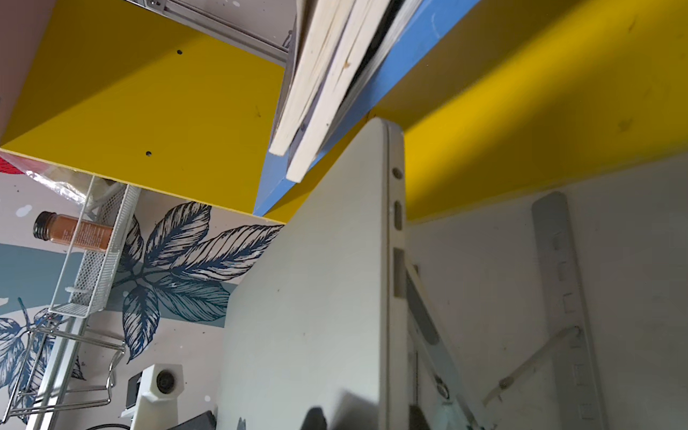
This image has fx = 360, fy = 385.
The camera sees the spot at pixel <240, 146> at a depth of 47.4 cm.
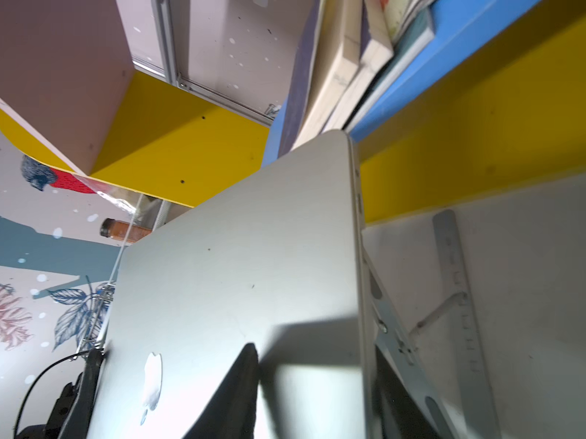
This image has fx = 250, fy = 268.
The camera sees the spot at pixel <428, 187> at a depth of 25.5 cm.
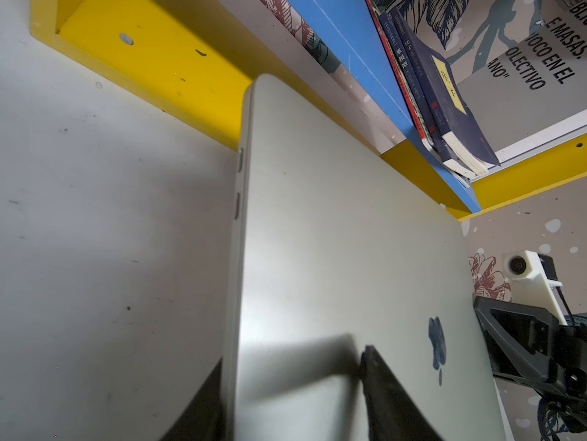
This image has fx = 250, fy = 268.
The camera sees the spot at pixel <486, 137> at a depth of 34.6 cm.
